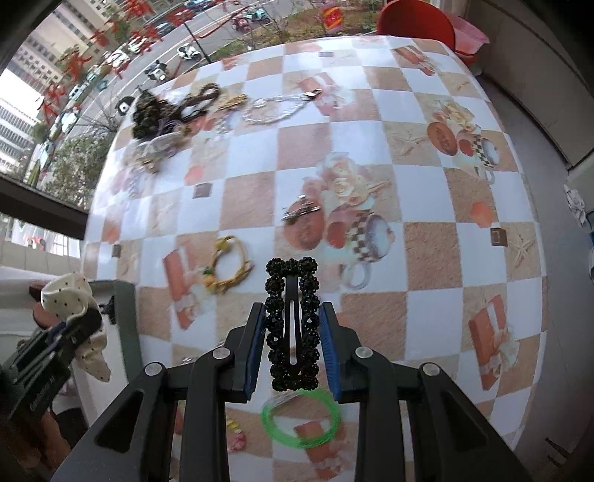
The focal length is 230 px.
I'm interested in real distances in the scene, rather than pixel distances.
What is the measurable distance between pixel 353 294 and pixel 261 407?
0.494 ft

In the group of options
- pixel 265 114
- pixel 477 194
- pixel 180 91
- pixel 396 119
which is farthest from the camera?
pixel 180 91

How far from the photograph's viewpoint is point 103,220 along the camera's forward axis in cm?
30.1

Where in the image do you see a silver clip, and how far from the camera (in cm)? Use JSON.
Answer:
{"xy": [300, 211], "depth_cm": 22.6}

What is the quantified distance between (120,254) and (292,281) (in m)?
0.303

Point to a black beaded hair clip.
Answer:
[293,322]

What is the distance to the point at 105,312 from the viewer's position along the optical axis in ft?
0.794

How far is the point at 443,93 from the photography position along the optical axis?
21.2 centimetres

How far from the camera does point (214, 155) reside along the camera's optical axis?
0.881 feet

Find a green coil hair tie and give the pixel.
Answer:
[300, 419]

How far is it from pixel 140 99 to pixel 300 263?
430 millimetres

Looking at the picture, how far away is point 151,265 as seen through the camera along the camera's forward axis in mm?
258

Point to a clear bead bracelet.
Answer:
(274,108)

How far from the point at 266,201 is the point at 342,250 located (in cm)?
9.4

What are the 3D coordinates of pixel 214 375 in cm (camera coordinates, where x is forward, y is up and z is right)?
(6.2, -3.8, -2.4)

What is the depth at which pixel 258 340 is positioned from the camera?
0.088m

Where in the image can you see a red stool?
(415,22)

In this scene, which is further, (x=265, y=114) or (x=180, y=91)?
(x=180, y=91)

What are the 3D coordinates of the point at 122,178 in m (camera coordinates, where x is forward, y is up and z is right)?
(0.309, 0.134, -0.301)

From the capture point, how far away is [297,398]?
191 mm

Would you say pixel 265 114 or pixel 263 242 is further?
pixel 265 114

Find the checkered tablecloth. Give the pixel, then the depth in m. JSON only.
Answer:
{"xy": [426, 237], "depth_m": 0.193}

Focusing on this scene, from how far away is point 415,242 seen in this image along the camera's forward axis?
0.641ft
